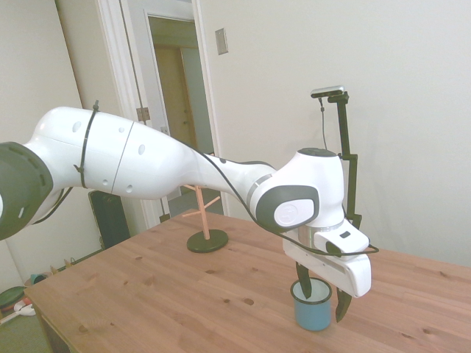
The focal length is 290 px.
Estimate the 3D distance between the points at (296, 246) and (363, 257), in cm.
14.7
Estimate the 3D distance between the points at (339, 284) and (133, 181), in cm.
40.3
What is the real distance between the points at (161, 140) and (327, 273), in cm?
39.2
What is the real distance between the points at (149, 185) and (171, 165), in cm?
4.0
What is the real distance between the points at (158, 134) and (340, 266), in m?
0.384
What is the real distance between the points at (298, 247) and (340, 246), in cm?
13.0
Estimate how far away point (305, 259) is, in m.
0.597
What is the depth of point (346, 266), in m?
0.492
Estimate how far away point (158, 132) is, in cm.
40.7
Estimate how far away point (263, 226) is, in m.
0.479
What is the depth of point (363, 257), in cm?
49.9
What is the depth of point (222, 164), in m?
0.543
